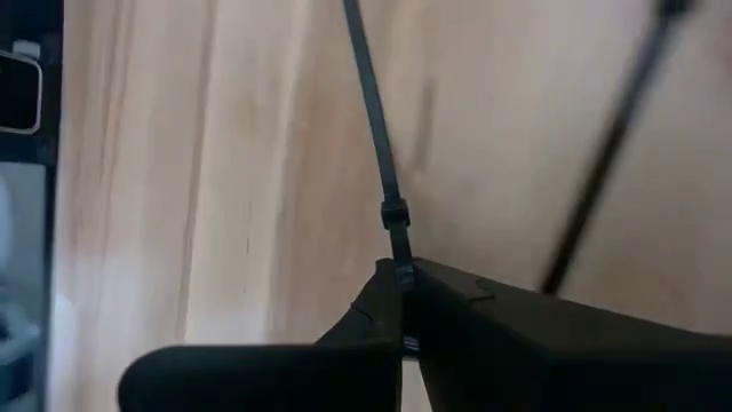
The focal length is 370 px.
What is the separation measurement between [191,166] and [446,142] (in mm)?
120

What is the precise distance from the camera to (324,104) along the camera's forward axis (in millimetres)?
131

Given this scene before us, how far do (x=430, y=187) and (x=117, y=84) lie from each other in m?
0.186

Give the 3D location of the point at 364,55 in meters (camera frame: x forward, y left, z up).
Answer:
(0.122, 0.001, 0.051)

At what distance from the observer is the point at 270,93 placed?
14.4 cm

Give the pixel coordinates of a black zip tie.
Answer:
(371, 115)

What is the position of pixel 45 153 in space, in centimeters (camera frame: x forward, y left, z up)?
(23.0, 20.3, 3.4)

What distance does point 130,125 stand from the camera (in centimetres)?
19.3

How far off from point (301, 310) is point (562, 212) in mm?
96

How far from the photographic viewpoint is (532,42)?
0.097m

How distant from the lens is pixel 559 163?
9.5 cm

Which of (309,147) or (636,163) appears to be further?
(309,147)

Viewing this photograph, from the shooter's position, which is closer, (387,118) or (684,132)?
(684,132)

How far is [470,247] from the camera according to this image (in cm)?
10.8

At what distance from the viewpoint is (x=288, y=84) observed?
0.139 m

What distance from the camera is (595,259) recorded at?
93 millimetres

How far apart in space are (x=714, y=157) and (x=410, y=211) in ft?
0.242

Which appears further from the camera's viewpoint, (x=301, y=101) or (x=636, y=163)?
(x=301, y=101)
